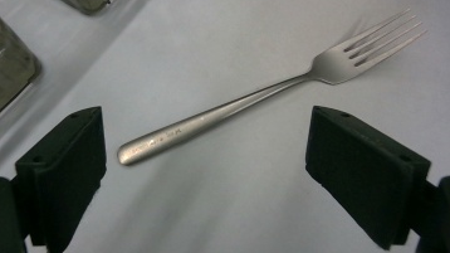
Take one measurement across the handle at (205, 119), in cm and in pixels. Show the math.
Real span ≈ 12.6 cm
Endpoints: (118, 158), (305, 75)
Span in the image = √((305 - 118)² + (158 - 75)²) = 205 px
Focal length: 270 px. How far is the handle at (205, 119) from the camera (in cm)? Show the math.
Depth = focal length × real span / span in the image = 270 × 12.6 / 205 = 16.6 cm
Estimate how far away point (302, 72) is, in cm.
17.6
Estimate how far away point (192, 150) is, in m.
0.157
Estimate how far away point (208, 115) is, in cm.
16.3
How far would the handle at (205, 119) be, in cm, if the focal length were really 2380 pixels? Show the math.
Depth = focal length × real span / span in the image = 2380 × 12.6 / 205 = 146.3 cm
